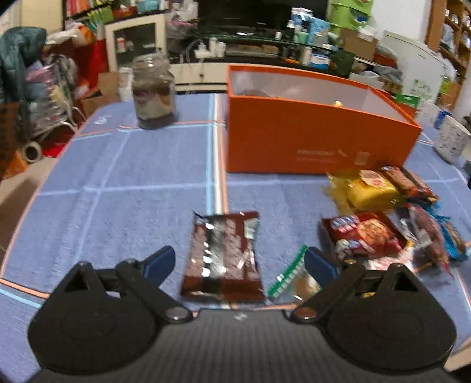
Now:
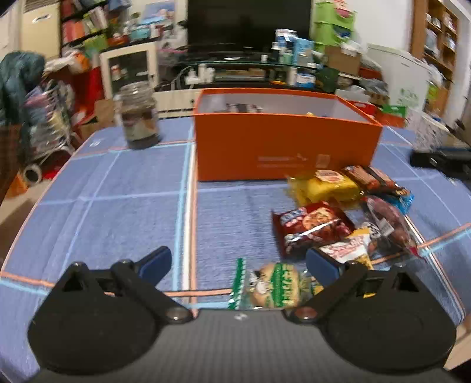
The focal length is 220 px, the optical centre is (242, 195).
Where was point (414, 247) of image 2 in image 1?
[447, 262]
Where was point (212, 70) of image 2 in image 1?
[223, 44]
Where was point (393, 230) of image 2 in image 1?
[430, 242]
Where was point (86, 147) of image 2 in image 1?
[90, 124]
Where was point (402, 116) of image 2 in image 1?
[414, 106]
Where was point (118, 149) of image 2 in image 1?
[128, 128]
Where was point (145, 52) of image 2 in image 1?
[153, 24]
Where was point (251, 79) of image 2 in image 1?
[263, 55]
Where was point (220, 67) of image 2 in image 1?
[231, 42]
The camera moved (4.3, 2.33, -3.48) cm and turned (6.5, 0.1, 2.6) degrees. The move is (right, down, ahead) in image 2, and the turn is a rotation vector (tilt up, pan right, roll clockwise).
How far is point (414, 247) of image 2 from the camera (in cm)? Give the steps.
Same point in image 1: (447, 262)
Lens distortion: too large to triangulate
Depth ≈ 16.9 cm
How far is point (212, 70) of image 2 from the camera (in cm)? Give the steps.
Same point in image 1: (223, 44)
Lens distortion: too large to triangulate
Depth ≈ 135.8 cm
